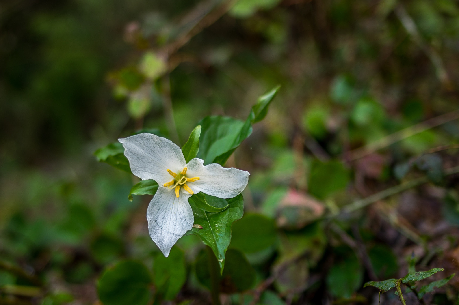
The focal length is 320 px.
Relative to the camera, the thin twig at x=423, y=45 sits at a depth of 0.353 metres.
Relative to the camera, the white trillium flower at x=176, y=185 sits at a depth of 0.184 metres.
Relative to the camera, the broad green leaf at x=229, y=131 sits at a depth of 0.209 metres.
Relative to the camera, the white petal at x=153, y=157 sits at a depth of 0.181 metres.
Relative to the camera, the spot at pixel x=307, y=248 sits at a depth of 0.268 metres.
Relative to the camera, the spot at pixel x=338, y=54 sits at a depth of 0.450 metres.
